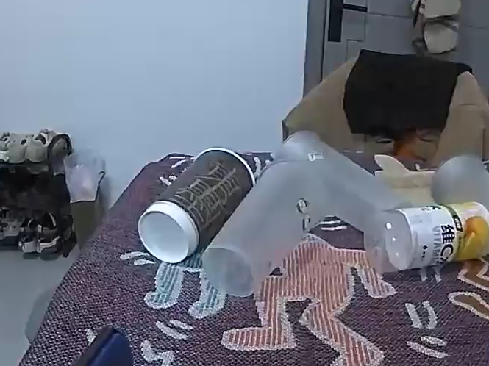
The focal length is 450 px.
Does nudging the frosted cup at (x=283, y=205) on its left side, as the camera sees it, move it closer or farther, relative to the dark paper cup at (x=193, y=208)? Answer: farther
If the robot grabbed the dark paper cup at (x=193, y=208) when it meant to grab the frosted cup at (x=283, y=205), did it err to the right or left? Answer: left
